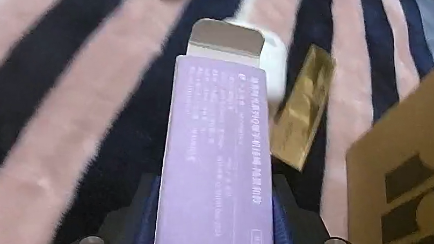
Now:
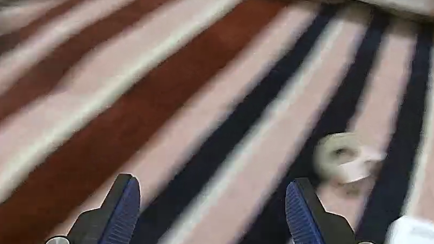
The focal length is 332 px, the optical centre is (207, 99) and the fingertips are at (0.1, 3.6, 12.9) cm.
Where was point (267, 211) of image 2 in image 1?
[66, 2]
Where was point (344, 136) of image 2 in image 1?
out of view
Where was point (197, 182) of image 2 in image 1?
out of view
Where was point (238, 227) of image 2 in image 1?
[28, 22]
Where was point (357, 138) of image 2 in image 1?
out of view
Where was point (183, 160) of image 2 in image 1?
out of view
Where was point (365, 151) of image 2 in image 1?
out of view
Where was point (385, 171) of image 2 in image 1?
out of view
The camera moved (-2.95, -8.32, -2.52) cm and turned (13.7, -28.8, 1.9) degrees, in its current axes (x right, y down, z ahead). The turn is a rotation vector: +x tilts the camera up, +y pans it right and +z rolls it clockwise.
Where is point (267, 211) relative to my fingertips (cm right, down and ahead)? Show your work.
Same point in image 1: (66, 2)
Lens distortion: too large to triangulate
Depth: about 21.6 cm
Right of the camera: about 4.1 cm
Down from the camera: about 7.7 cm
Offset = (right, down, depth) - fingertips = (4.1, 7.7, 21.6) - (0.1, 3.6, 12.9) = (4.0, 4.1, 8.7) cm
Between the fingers? no
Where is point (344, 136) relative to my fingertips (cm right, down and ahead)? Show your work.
Same point in image 1: out of view, so can't triangulate
Depth: about 24.2 cm
Right of the camera: about 10.7 cm
Down from the camera: about 2.9 cm
Offset = (right, down, depth) - fingertips = (10.7, 2.9, 24.2) - (0.1, 3.6, 12.9) = (10.6, -0.7, 11.3) cm
Between the fingers? no
